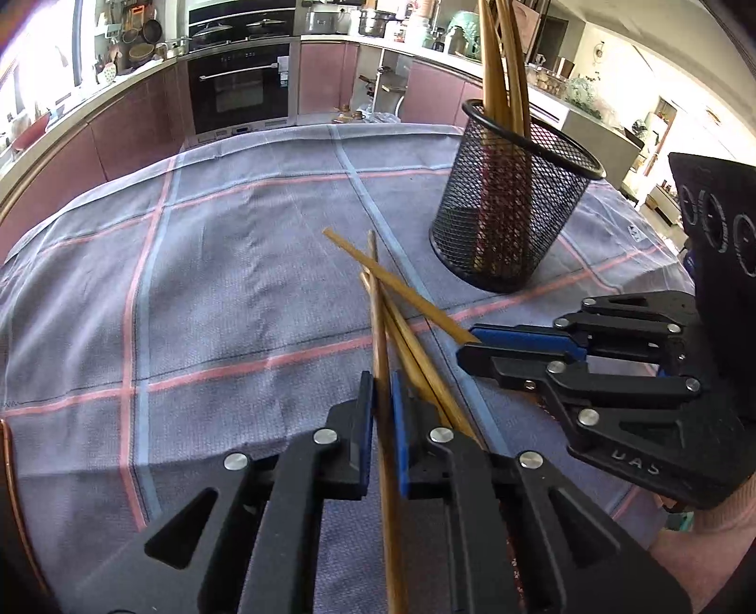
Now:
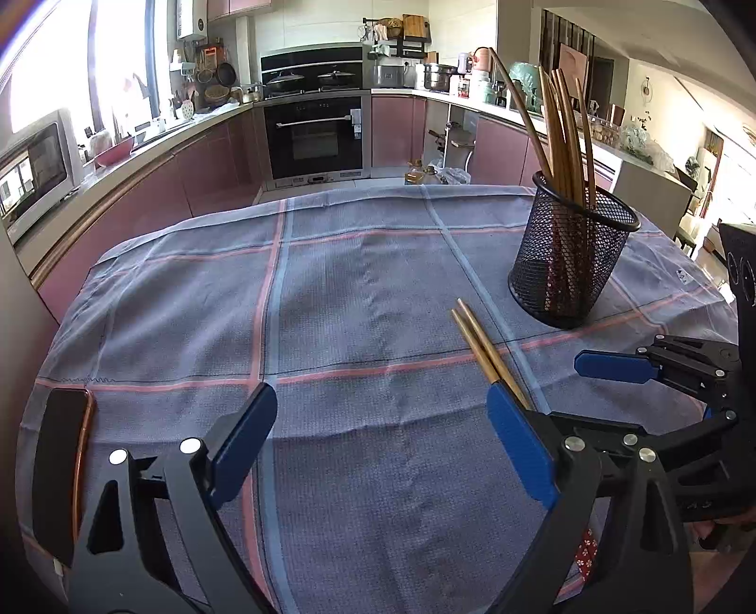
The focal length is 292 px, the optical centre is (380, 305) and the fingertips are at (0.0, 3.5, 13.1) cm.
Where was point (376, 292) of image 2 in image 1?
[259, 257]
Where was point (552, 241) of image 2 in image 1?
[485, 183]
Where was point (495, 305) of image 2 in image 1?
[411, 265]
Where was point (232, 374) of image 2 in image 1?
[106, 384]
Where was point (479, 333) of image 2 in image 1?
[390, 304]
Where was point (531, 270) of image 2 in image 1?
[458, 221]
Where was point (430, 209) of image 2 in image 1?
[338, 151]
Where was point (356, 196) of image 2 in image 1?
[252, 142]
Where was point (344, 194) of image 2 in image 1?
[240, 142]
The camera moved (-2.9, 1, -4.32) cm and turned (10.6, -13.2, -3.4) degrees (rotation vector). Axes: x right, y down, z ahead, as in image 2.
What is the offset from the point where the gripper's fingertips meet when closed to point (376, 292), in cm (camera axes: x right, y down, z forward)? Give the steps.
In image 1: (259, 257)
Lens distortion: too large to triangulate
Depth ≈ 21.8 cm
Right of the camera = (x − centre x) × depth ÷ focal length = (376 − 380) × 21.8 ÷ 292 = -0.3 cm
Down from the camera = (y − centre y) × depth ÷ focal length = (292 − 305) × 21.8 ÷ 292 = -1.0 cm
Offset = (right, down, depth) − fingertips = (-0.3, -1.0, 21.8) − (0.0, 3.5, 13.1) = (-0.3, -4.5, 8.7) cm
Between the fingers? no
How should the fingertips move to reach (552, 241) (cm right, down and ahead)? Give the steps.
In image 1: (485, 183)
Lens distortion: too large to triangulate
Depth ≈ 16.9 cm
Right of the camera ≈ 11.7 cm
Down from the camera ≈ -4.4 cm
Offset = (right, down, depth) − fingertips = (11.7, -4.4, 16.9) − (0.0, 3.5, 13.1) = (11.7, -7.9, 3.8) cm
Between the fingers? no
